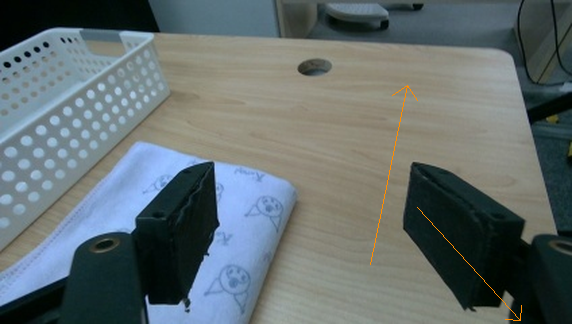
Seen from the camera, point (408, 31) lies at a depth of 168.0 cm.
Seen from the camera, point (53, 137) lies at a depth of 27.9 cm.
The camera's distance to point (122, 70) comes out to 33.2 cm.
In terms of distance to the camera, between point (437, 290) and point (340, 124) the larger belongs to point (340, 124).
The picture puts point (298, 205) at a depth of 25.7 cm.
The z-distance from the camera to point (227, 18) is 146.5 cm.
